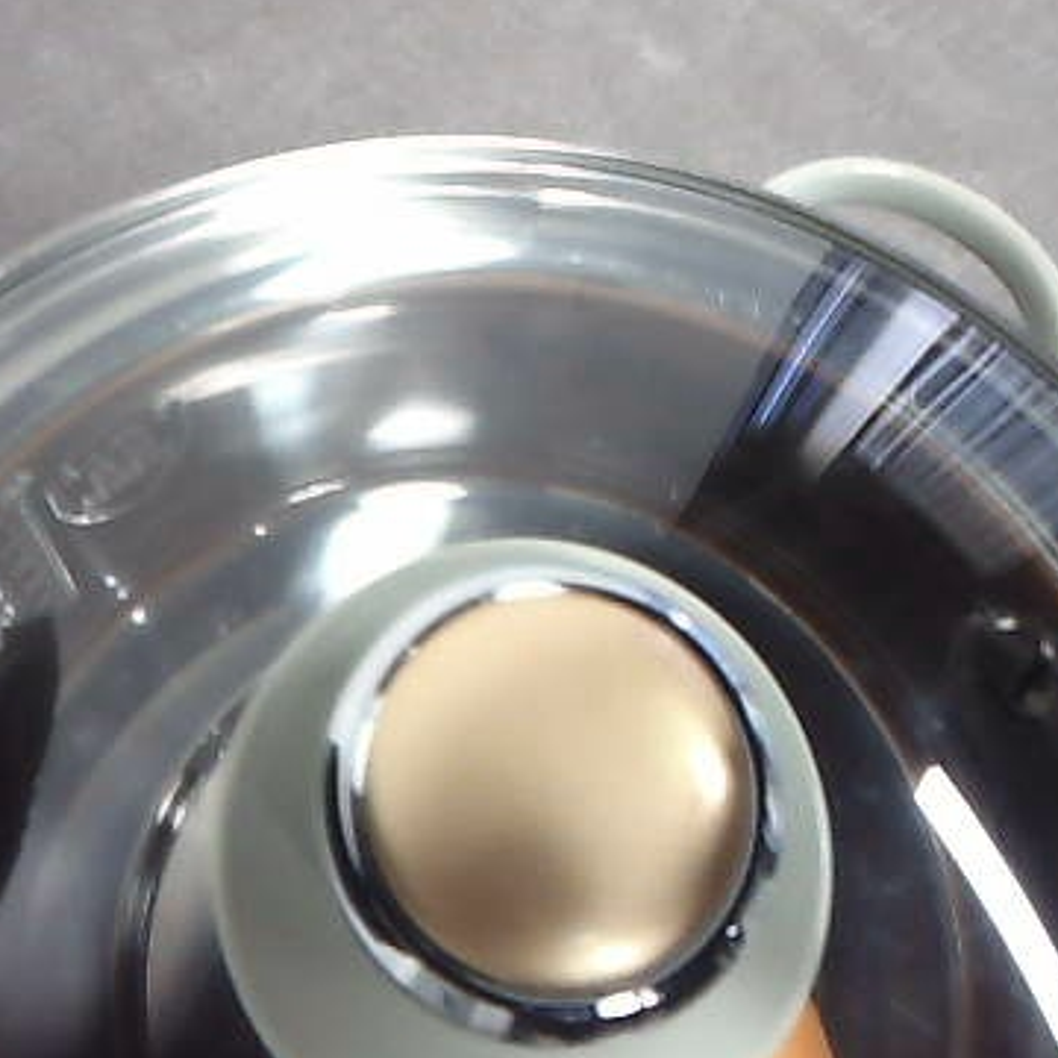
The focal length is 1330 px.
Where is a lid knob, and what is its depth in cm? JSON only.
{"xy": [559, 815], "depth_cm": 13.7}
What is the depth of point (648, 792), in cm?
13.8
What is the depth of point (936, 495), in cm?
24.2
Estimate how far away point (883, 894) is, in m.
0.256
